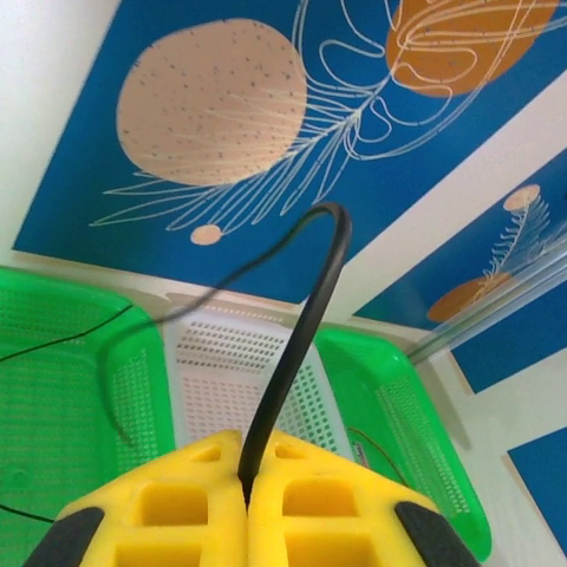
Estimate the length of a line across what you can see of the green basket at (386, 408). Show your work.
Real span ~ 14.3 cm
Edges: (369, 461), (442, 425)
Span in pixels = sqrt((442 - 369)**2 + (461 - 425)**2) = 81 px
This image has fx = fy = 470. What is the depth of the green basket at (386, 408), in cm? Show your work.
Distance = focal length * real span / span in pixels = 470 * 14.3 / 81 = 83.0 cm
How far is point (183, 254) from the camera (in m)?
0.557
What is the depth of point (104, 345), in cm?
58.5
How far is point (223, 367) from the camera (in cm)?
70.3
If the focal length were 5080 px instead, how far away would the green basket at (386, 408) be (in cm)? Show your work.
Distance = focal length * real span / span in pixels = 5080 * 14.3 / 81 = 896.8 cm
